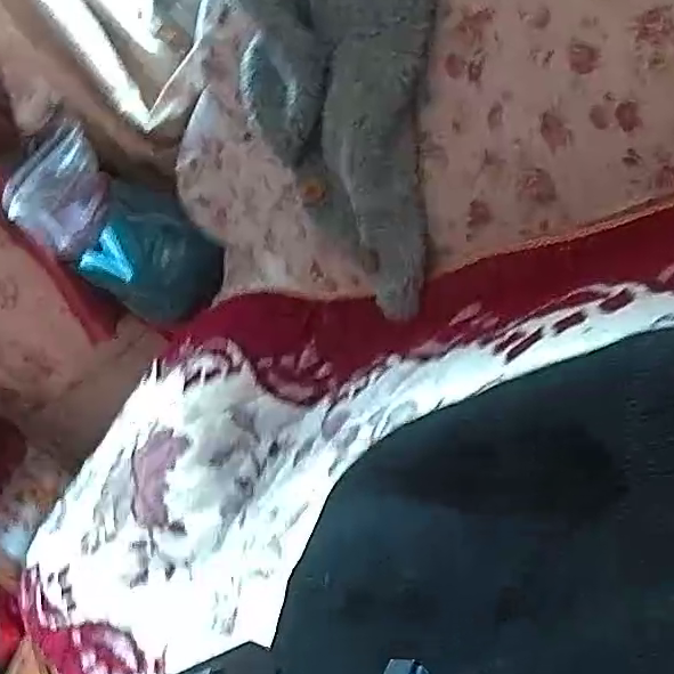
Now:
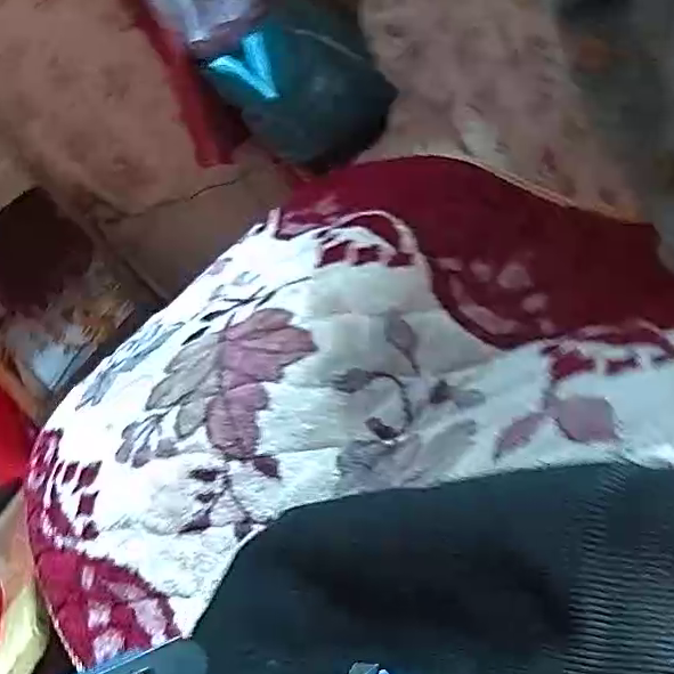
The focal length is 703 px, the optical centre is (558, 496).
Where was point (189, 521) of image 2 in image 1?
[135, 578]
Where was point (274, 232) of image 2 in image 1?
[154, 378]
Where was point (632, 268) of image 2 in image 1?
[373, 325]
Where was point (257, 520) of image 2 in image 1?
[178, 566]
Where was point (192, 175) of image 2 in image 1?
[88, 355]
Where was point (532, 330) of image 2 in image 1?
[323, 388]
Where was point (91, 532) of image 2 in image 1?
[74, 606]
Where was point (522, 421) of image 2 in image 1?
[309, 441]
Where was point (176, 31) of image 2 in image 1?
[47, 243]
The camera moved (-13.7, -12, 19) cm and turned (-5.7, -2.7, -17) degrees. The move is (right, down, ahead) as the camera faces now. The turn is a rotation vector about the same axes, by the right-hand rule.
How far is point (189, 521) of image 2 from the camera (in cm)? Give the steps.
Same point in image 1: (135, 578)
Lens distortion: too large to triangulate
Estimated depth ≈ 43.7 cm
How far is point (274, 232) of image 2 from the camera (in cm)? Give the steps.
Same point in image 1: (154, 378)
Lens distortion: too large to triangulate
Estimated depth ≈ 63.5 cm
